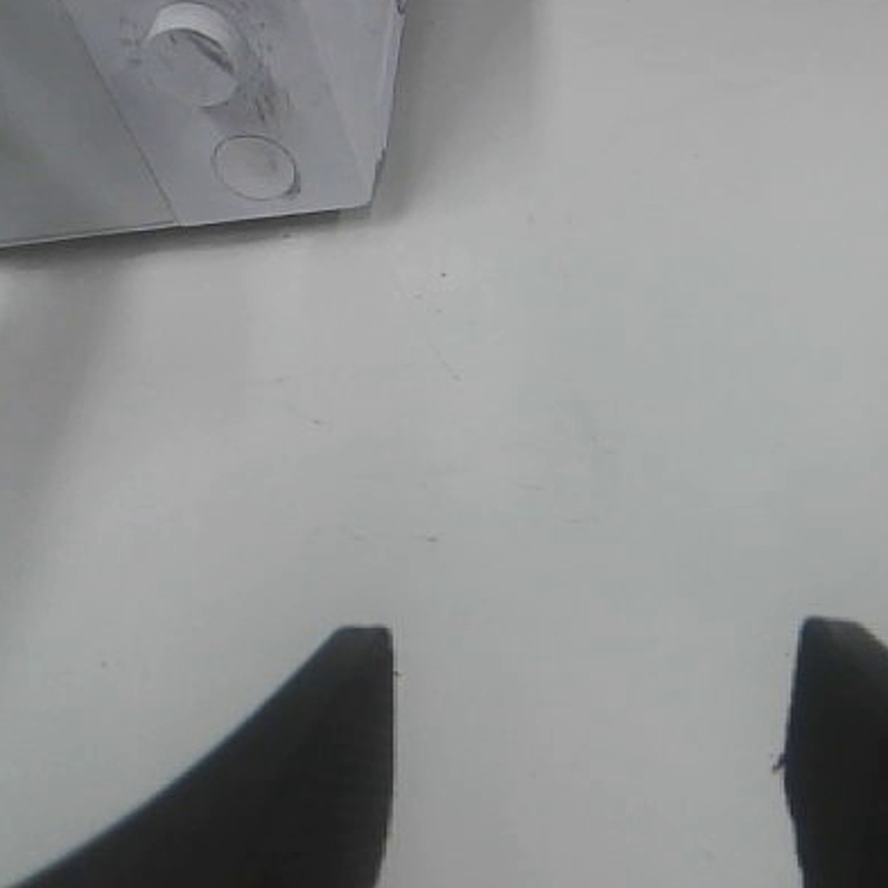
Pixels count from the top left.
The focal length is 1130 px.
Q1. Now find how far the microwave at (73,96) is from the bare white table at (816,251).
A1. They're about 323mm apart.

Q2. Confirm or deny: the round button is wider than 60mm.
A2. no

